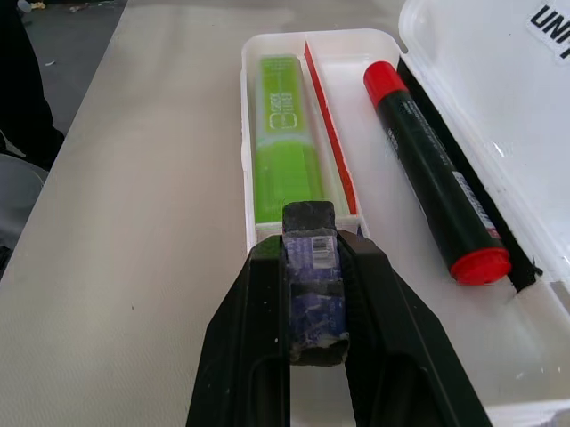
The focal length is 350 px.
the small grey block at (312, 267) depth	8 centimetres.
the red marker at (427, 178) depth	13 centimetres.
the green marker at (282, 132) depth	15 centimetres.
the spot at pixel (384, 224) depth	14 centimetres.
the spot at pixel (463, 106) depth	15 centimetres.
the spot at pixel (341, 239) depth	9 centimetres.
